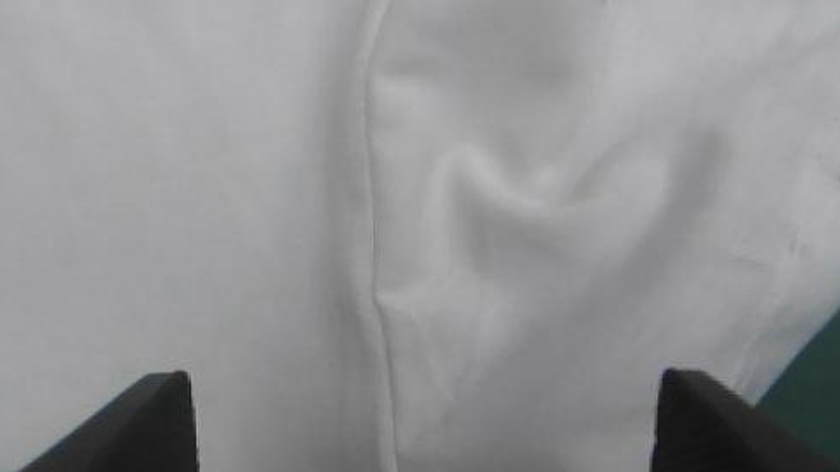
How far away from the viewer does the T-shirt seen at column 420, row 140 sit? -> ~0.185 m
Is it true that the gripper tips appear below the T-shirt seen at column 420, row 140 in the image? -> yes
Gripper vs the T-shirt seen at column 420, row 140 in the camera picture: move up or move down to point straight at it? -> up
